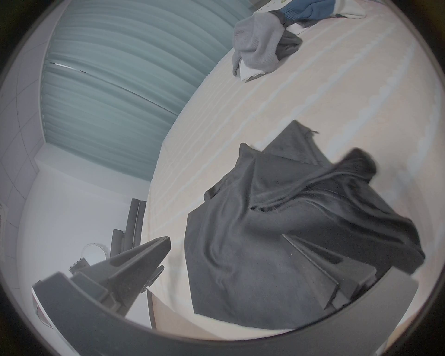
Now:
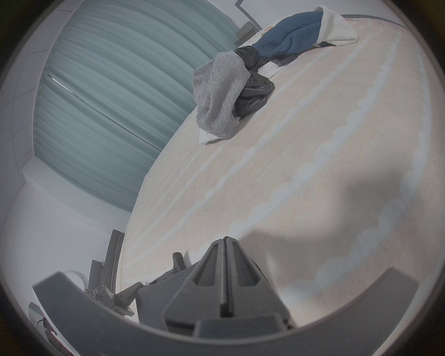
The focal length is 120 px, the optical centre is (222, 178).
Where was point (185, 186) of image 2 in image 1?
[231, 113]
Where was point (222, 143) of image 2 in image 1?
[265, 76]
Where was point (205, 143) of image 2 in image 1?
[246, 80]
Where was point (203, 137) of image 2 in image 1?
[245, 74]
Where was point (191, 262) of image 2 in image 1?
[256, 150]
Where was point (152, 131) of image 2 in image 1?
[168, 96]
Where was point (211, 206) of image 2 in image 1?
[268, 109]
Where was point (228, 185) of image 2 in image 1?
[280, 93]
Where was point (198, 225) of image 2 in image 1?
[257, 125]
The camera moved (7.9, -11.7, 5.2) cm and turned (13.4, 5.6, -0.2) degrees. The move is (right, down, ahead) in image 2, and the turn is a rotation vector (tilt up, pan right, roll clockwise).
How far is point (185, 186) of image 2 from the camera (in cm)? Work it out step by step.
In image 1: (231, 113)
Lens distortion: too large to triangulate
Depth ≈ 27.2 cm
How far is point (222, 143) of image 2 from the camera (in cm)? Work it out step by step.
In image 1: (265, 76)
Lens distortion: too large to triangulate
Depth ≈ 23.6 cm
